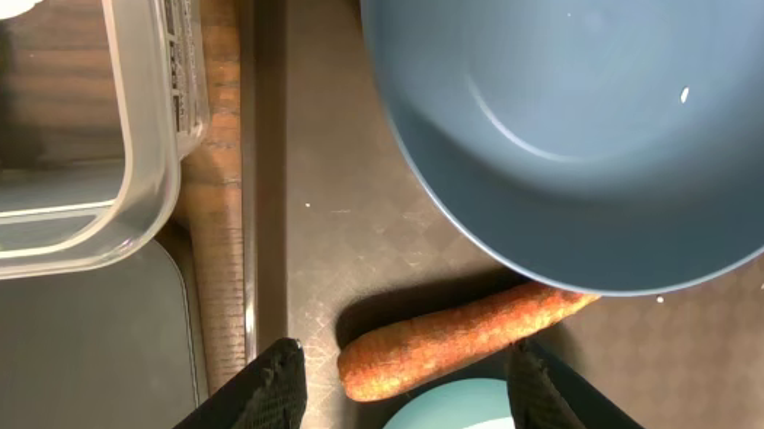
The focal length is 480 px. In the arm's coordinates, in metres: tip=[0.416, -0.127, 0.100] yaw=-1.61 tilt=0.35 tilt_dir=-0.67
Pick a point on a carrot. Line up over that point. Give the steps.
Carrot: pixel (409, 352)
Where the gripper would land: (347, 232)
Gap right in the image ≈ 0.022 m
Gap up in the image ≈ -0.043 m
Image right, in the arm's axes = (cos(yaw), sin(yaw)) = (cos(-1.61), sin(-1.61)) = (-0.039, -0.999)
Image up, in the arm's axes = (-sin(yaw), cos(yaw)) = (0.999, -0.039)
Move = gap right * image right + gap up * image up = 0.022 * (-0.039, -0.999) + (-0.043) * (0.999, -0.039) = (-0.044, -0.020) m
Target = tip + move = (0.416, -0.127) + (-0.044, -0.020) = (0.372, -0.147) m
Distance to move = sqrt((-0.044)^2 + (-0.020)^2) = 0.048 m
Lined up already (within 0.02 m)? 0.048 >= 0.02, so no
